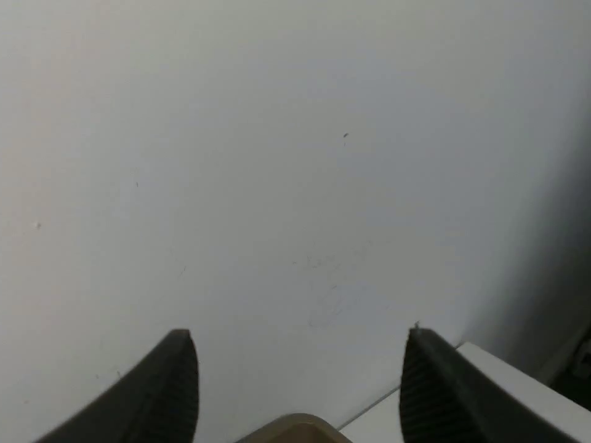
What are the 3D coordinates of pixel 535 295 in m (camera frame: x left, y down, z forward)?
(-0.502, 0.156, 1.173)

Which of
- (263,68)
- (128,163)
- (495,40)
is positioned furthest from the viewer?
(495,40)

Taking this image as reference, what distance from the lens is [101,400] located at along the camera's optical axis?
86 millimetres

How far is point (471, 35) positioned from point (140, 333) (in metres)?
0.420

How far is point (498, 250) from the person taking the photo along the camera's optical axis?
34.90 inches

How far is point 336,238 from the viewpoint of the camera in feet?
1.733

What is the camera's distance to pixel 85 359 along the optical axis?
0.366 m

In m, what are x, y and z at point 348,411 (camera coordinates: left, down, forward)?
(-0.069, 0.249, 0.724)

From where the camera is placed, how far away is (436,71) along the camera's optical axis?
53.6 centimetres

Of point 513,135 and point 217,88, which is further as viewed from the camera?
point 513,135

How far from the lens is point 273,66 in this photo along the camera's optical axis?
0.383m

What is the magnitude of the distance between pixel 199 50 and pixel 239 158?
8.6cm

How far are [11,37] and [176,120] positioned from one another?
105mm

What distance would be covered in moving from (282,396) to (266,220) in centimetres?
23.2

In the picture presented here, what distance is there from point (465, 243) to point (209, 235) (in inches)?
18.76

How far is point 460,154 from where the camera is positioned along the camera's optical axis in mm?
646

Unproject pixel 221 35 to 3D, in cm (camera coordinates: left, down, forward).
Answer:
(4.5, -11.4, 34.1)

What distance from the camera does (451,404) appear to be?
90 millimetres

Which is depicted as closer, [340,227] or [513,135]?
[340,227]

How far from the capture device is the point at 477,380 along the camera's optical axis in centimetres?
9.3

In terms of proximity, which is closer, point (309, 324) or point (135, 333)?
point (135, 333)

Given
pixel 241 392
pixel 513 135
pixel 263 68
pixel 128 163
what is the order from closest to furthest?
pixel 128 163
pixel 263 68
pixel 241 392
pixel 513 135

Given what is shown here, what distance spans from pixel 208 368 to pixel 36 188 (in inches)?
9.15
